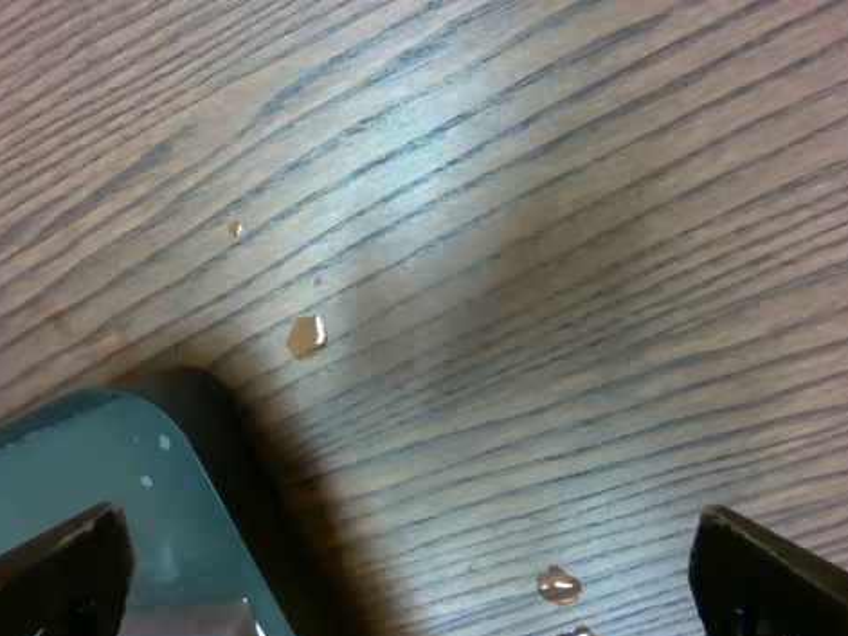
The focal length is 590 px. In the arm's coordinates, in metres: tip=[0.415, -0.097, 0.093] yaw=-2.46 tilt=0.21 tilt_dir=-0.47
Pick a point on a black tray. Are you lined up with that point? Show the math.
Black tray: pixel (18, 487)
Where the gripper would land: (436, 360)
Offset right in the image ≈ -0.153 m
Offset up in the image ≈ -0.054 m
Image right, in the arm's axes = (cos(yaw), sin(yaw)) = (cos(-2.46), sin(-2.46)) = (-0.777, -0.630)
Image up, in the arm's axes = (-sin(yaw), cos(yaw)) = (0.630, -0.777)
Move = offset right × image right + offset up × image up = -0.153 × (-0.777, -0.630) + (-0.054) × (0.630, -0.777) = (0.085, 0.138) m
New position = tip + move = (0.415, -0.097) + (0.085, 0.138) = (0.500, 0.041) m
Distance to move = √(0.085² + 0.138²) = 0.162 m
Lined up (within 0.02 m)? 0.162 ≥ 0.02, so no
